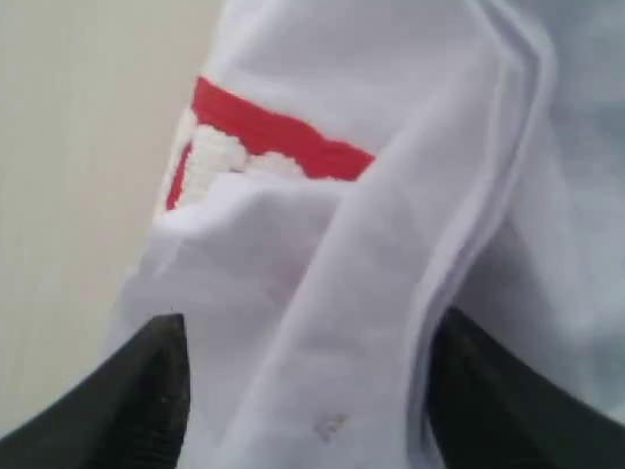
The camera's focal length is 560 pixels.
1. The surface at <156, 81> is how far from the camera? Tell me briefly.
The surface at <156, 81> sits about 26.4cm away.
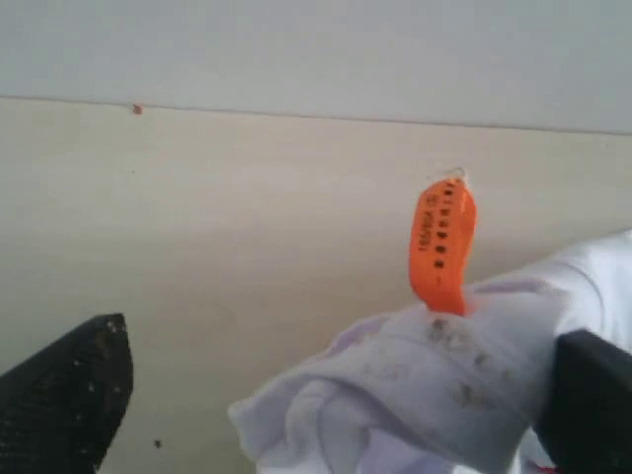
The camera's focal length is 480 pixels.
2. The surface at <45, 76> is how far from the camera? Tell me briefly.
The surface at <45, 76> sits about 31.5cm away.
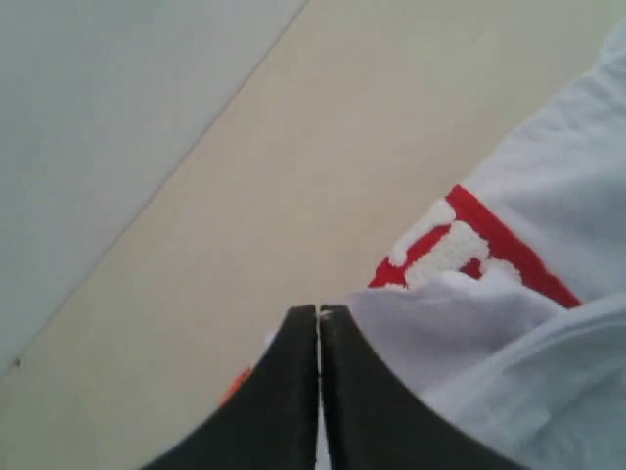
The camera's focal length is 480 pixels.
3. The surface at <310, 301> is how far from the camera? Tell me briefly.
The surface at <310, 301> sits about 33.5cm away.
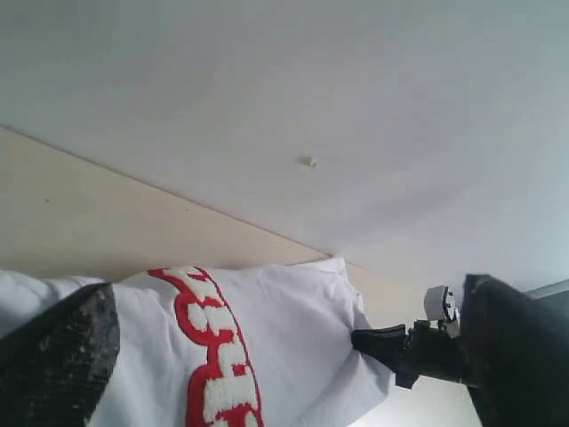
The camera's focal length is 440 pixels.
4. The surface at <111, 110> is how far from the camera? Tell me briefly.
The surface at <111, 110> sits about 32.5cm away.
